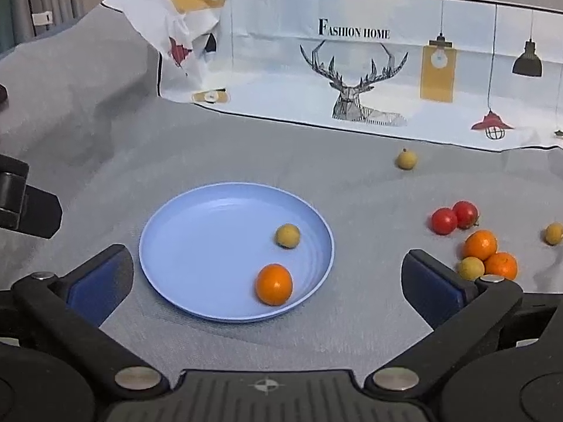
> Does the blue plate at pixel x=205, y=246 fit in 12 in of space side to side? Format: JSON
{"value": true}
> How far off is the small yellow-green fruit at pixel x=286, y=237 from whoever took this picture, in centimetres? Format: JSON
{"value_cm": 44.5}
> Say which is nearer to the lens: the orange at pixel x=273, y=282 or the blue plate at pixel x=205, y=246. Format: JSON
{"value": "orange"}
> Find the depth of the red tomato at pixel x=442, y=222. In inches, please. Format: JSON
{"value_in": 18.3}
